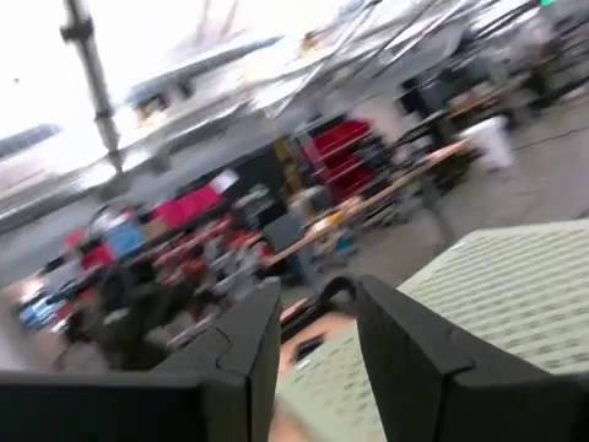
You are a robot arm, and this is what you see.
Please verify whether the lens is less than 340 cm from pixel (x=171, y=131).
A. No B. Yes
A.
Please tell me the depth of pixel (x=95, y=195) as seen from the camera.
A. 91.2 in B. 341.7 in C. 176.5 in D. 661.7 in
C.
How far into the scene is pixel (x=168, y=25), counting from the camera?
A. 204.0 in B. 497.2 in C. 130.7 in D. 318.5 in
C.
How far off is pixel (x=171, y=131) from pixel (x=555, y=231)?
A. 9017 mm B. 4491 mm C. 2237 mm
B.
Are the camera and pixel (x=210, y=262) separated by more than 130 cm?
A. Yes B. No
A.
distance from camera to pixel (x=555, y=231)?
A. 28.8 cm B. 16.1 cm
A.
